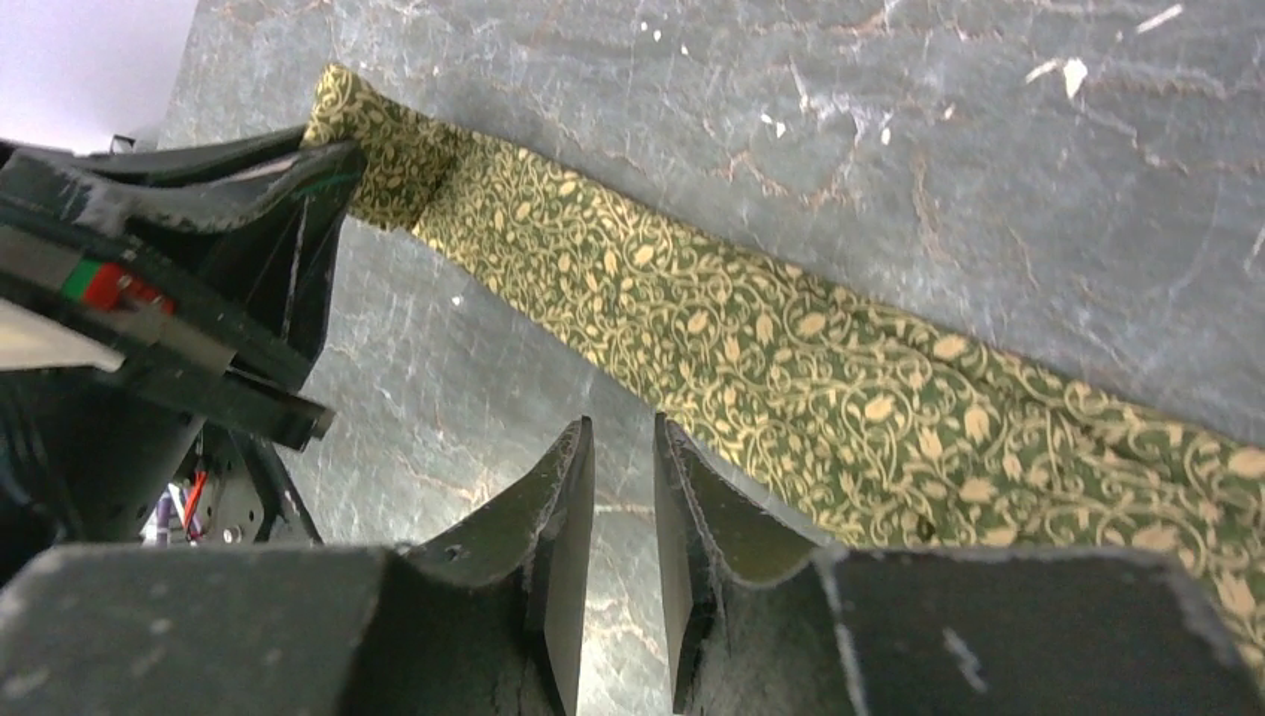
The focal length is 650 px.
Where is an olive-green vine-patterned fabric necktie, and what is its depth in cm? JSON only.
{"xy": [928, 443], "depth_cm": 15.5}
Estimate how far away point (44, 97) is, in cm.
50.4
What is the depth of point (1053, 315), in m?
0.150
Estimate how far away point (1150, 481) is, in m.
0.132
